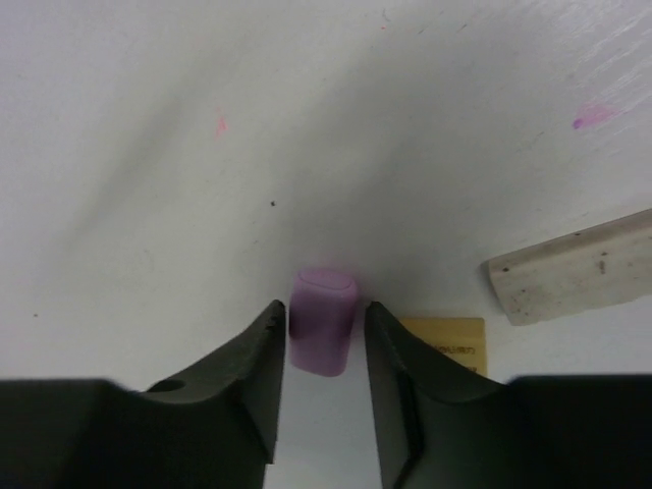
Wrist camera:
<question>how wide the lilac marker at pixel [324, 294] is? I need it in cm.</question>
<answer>2.2 cm wide.</answer>
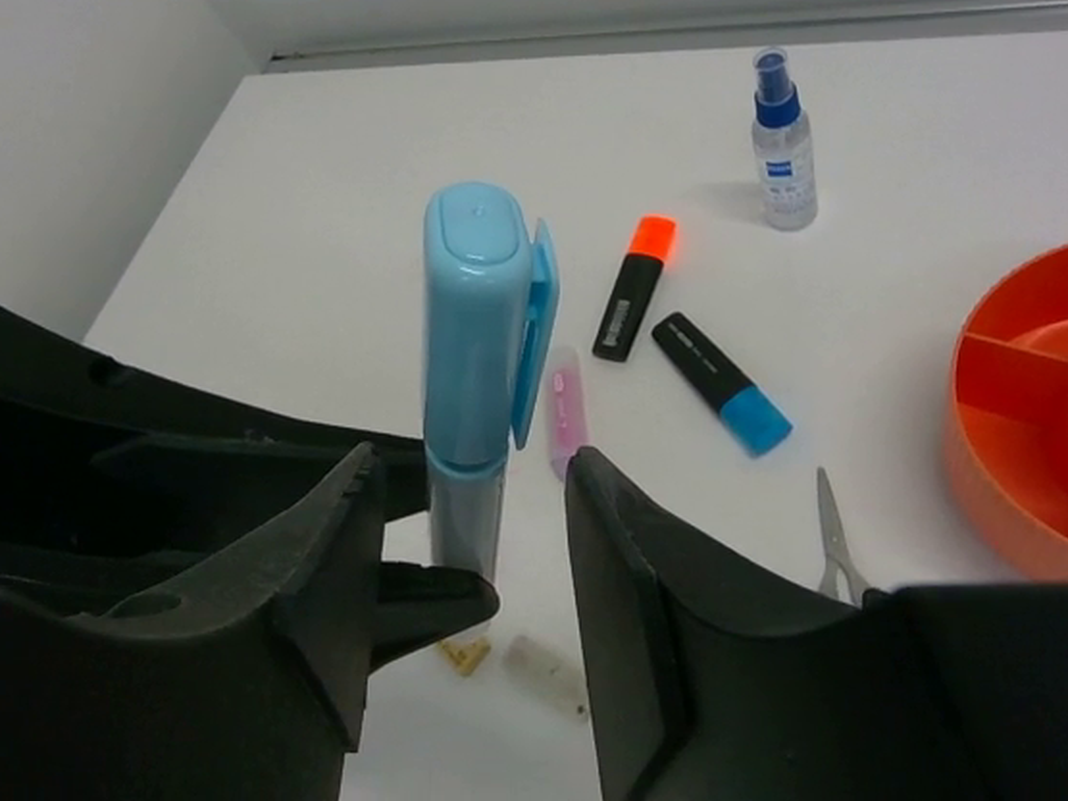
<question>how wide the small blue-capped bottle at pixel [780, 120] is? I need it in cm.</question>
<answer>3.1 cm wide.</answer>
